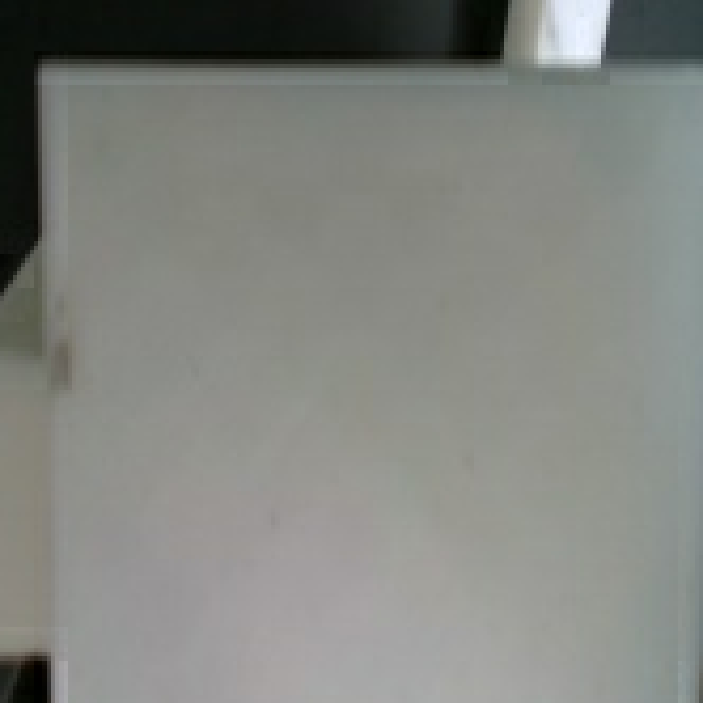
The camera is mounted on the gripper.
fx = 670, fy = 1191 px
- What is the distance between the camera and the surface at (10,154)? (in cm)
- 22.1 centimeters
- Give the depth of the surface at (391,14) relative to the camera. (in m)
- 0.228 meters
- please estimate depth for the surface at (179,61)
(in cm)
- 22.3 centimeters
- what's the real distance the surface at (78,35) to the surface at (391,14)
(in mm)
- 105 millimeters
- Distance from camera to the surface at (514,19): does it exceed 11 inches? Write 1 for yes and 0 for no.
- 0
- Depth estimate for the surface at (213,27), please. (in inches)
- 8.7 inches
